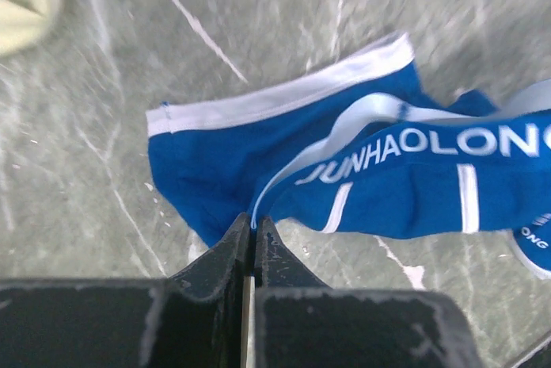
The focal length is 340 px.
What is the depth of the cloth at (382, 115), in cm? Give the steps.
True span ≈ 14.3 cm
Edge pixels: (371, 233), (390, 34)
Span in the image = √((390 − 371)² + (233 − 34)²) = 200 px
Distance = focal length × true span / span in the image = 340 × 14.3 / 200 = 24.3 cm
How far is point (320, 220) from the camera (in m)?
0.24
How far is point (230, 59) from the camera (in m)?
0.23
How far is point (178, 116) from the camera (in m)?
0.23
